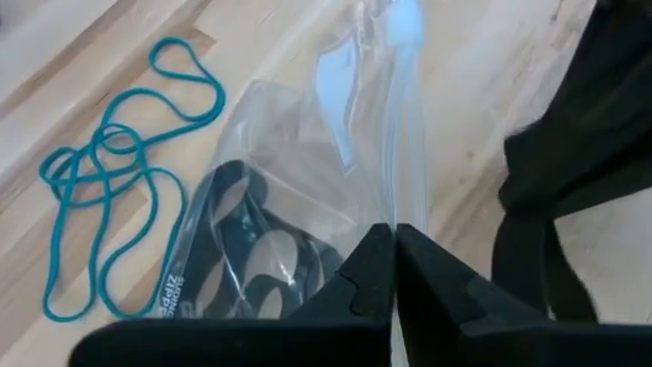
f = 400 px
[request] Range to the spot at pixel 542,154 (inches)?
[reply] 5.0 inches
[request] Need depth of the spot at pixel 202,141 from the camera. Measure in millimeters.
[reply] 233 millimeters
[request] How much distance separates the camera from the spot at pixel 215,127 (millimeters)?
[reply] 236 millimeters
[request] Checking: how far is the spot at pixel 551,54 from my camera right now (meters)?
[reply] 0.224 meters
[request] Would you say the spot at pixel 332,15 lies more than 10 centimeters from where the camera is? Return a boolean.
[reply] true
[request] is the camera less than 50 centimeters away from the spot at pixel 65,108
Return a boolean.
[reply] true
